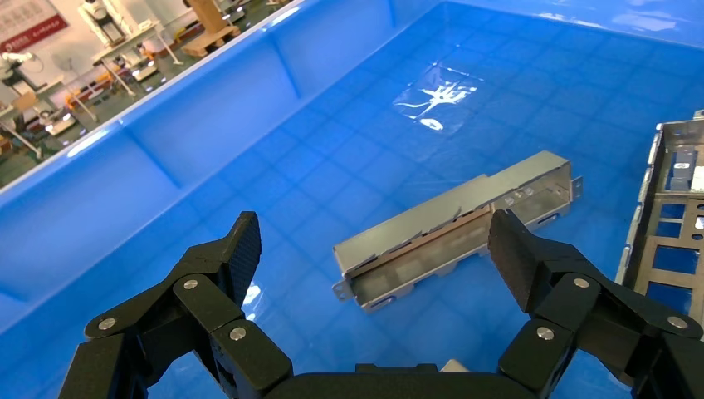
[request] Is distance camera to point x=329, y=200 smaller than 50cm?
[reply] yes
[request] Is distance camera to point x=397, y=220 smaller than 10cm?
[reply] no
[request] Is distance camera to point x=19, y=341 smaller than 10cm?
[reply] no
